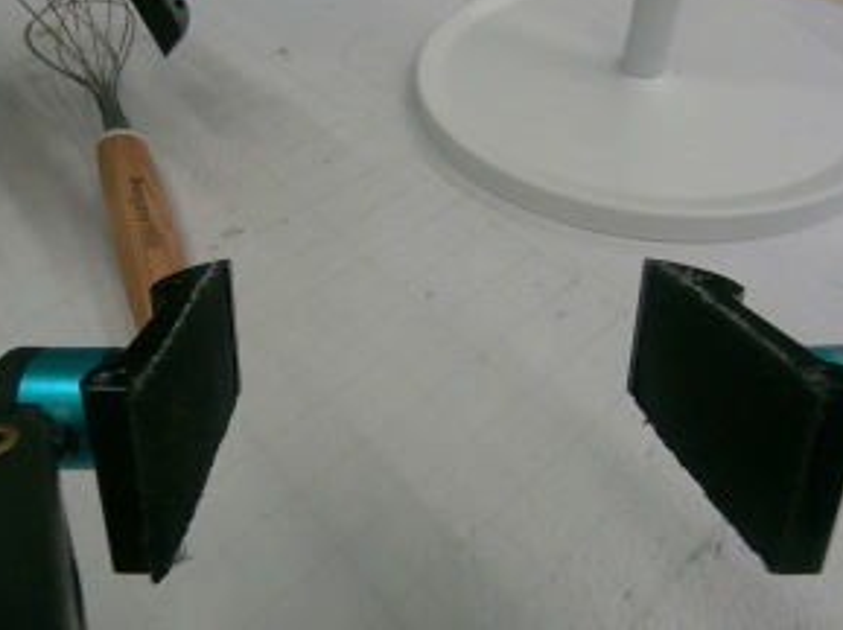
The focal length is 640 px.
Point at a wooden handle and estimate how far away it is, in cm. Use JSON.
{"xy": [135, 202], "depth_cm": 23.3}
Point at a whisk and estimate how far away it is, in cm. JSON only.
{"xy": [80, 27], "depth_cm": 38.9}
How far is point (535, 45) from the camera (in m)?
0.312
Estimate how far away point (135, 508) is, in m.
0.070
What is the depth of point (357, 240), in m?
0.241
